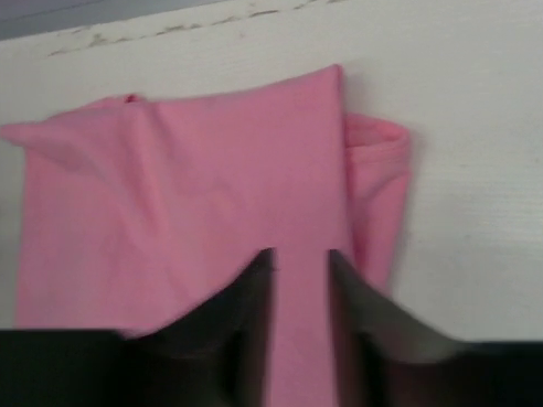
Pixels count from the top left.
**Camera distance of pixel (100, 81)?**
about 36.1 cm

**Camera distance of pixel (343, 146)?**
about 27.2 cm

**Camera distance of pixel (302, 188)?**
about 28.2 cm

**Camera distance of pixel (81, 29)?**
about 37.6 cm

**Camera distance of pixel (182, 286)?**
about 31.6 cm

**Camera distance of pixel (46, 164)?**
about 37.6 cm

